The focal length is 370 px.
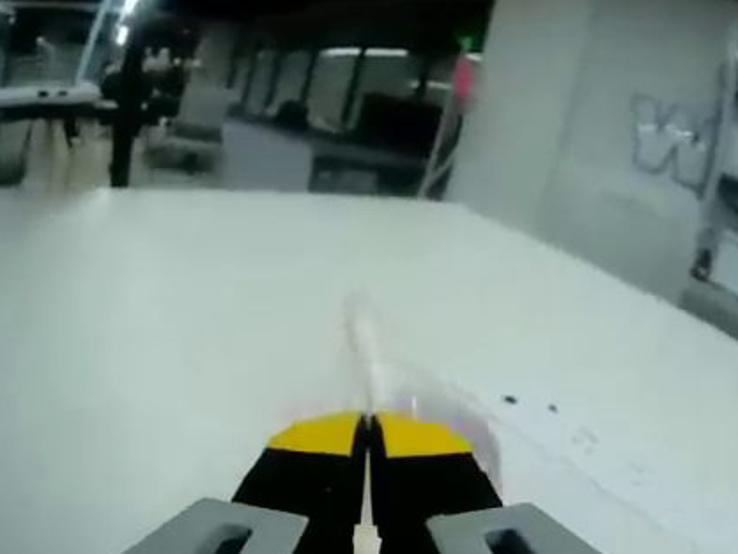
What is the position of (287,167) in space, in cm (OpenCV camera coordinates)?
(-46.0, -61.6, 201.7)

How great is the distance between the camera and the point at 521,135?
7.050 ft

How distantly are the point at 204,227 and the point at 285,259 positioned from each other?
0.340ft

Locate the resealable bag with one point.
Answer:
[427, 393]

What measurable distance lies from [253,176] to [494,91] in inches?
66.04

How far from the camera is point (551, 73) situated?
191.9 cm

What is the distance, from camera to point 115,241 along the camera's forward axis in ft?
0.947

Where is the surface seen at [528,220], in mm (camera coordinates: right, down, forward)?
(1032, -348, 2251)

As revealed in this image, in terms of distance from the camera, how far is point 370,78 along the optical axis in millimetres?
3185

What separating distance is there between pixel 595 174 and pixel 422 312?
229.4 centimetres

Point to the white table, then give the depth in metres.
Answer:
[121, 384], 0.158 metres

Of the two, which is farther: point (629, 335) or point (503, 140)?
point (503, 140)

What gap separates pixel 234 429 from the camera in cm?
16.3

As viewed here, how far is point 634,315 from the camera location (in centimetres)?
46.2

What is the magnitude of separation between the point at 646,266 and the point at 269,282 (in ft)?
7.850

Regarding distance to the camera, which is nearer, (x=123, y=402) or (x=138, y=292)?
(x=123, y=402)

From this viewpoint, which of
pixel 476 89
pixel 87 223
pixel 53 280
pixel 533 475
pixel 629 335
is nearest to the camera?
pixel 533 475

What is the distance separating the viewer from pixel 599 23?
1.718 m

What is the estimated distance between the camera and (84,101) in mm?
293
